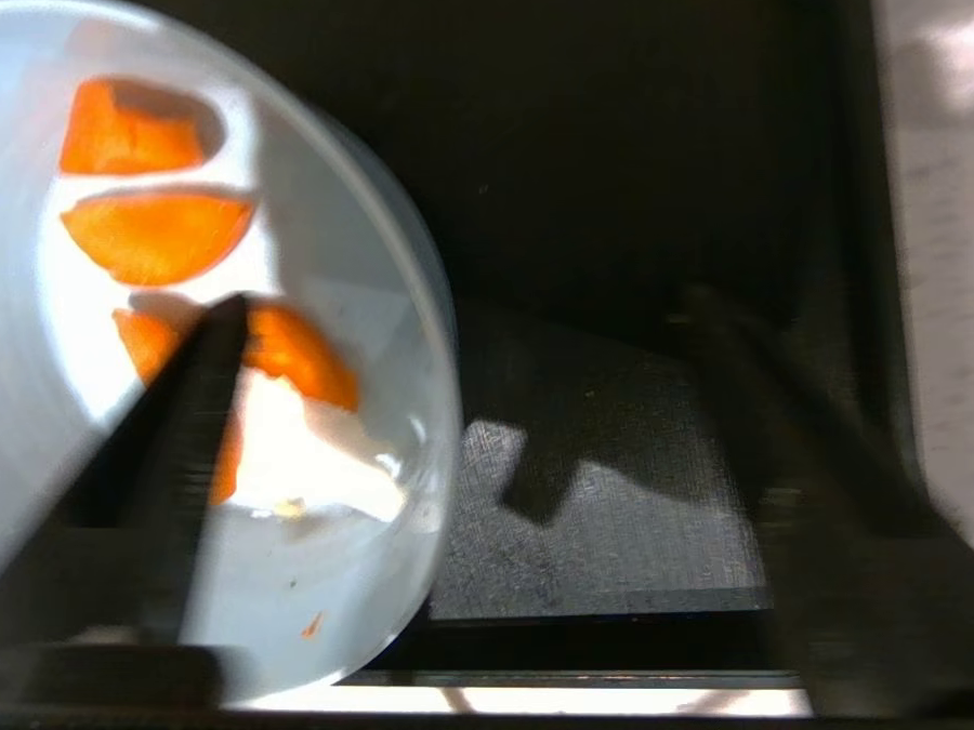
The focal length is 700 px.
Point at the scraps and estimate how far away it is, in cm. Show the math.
Position in the image: (157, 233)
Edges: (77, 244), (244, 235)
Span in pixels = sqrt((244 - 77)^2 + (244 - 235)^2) = 167 px
Real span ≈ 3.3 cm
Distance from the camera = focal length * real span / span in pixels = 700 * 3.3 / 167 = 13.8 cm
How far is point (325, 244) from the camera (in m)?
0.13
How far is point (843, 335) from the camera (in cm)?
12.4
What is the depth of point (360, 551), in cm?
13.5
